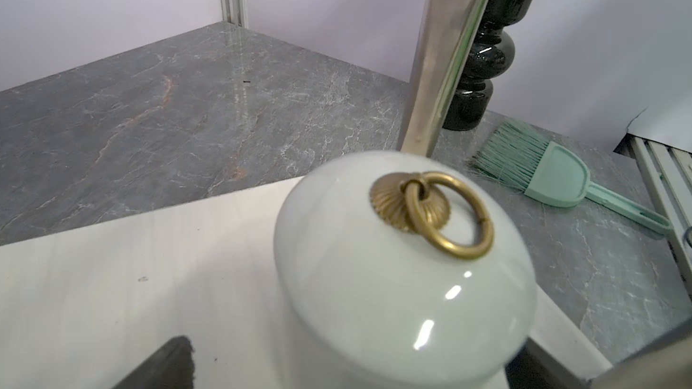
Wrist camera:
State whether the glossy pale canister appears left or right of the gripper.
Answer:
right
